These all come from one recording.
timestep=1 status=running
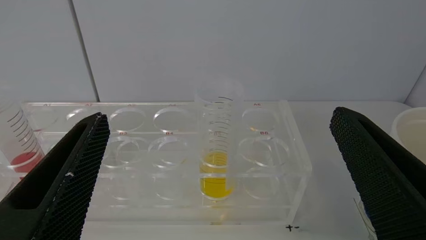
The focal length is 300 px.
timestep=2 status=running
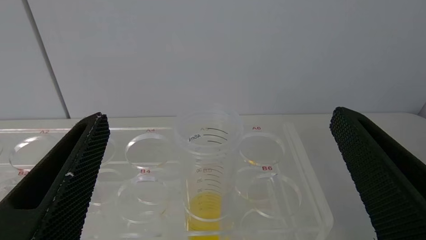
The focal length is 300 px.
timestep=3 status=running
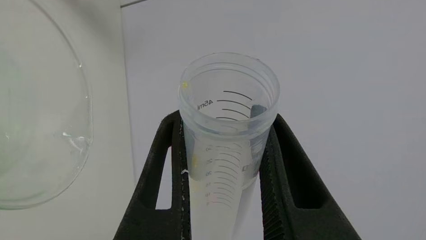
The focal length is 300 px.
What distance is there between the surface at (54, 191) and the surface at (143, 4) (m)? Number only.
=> 0.284
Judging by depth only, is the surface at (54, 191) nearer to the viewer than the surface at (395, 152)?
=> yes
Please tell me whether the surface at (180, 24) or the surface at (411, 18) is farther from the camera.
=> surface at (180, 24)
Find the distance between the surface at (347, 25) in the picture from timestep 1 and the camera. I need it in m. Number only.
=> 0.327
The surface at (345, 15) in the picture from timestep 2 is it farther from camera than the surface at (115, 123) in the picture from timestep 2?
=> no
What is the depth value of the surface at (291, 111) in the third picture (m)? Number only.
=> 0.342
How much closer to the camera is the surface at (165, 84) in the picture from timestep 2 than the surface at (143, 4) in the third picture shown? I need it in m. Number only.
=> 0.111
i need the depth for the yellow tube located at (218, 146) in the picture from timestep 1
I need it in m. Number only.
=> 0.229
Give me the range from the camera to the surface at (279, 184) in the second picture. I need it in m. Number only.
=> 0.243
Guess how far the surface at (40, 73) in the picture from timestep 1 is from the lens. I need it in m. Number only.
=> 0.344
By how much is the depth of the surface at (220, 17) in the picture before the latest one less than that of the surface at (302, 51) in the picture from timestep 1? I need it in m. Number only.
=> 0.082
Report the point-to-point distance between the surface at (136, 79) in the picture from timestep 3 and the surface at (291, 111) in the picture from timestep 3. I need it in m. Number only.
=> 0.207
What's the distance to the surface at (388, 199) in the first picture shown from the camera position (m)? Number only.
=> 0.090
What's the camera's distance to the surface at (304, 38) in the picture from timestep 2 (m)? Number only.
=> 0.280
